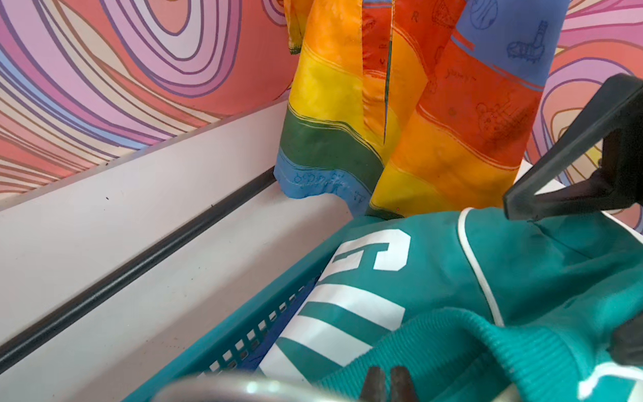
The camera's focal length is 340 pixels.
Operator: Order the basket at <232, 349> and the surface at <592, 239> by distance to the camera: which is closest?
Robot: the surface at <592, 239>
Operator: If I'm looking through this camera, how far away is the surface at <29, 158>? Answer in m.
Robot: roughly 0.513 m
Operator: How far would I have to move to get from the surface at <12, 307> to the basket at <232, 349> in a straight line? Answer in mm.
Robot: roughly 265 mm
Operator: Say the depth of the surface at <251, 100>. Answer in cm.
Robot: roughly 67.3 cm
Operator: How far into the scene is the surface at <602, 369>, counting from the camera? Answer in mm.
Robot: roughly 108 mm
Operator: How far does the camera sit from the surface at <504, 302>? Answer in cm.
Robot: roughly 16.5 cm
